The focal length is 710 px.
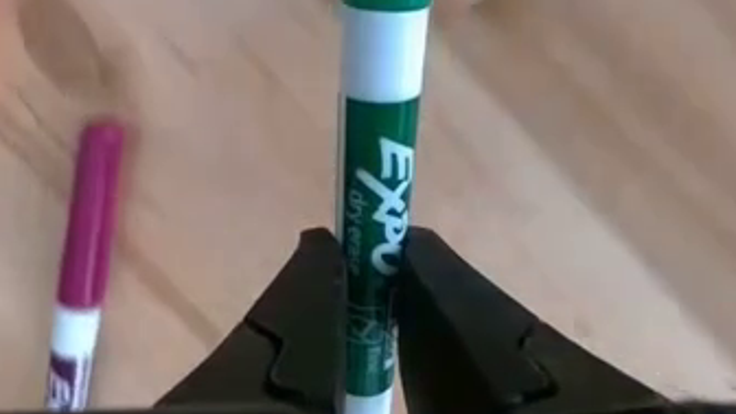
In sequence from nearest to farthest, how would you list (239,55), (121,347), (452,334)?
(452,334)
(239,55)
(121,347)

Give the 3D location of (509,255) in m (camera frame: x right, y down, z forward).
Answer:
(0.033, 0.011, 0.172)

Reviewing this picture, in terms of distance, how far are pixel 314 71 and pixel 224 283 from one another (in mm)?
58

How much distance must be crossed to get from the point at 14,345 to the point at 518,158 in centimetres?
13.9

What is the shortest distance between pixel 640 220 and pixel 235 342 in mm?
123

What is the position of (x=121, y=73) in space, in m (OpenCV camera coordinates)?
(-0.059, -0.032, 0.163)

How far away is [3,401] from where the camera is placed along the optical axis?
7.55 inches

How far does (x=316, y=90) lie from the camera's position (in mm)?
162

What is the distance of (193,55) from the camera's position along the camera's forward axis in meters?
0.16

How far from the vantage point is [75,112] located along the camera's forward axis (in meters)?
0.17

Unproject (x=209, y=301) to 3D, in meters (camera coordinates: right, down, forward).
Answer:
(-0.040, 0.024, 0.180)

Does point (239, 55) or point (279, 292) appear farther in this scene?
point (239, 55)

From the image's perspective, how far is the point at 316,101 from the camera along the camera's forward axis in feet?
0.54

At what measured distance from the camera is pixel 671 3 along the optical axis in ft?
0.50

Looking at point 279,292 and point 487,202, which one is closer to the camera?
point 279,292

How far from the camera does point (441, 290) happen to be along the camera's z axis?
0.09 metres

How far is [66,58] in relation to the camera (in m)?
0.16

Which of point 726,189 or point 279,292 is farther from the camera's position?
point 726,189

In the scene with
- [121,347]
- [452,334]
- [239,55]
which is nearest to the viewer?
[452,334]

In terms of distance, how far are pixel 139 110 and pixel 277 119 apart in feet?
0.11

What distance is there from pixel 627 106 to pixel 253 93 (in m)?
0.08

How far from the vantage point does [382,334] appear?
10.1cm
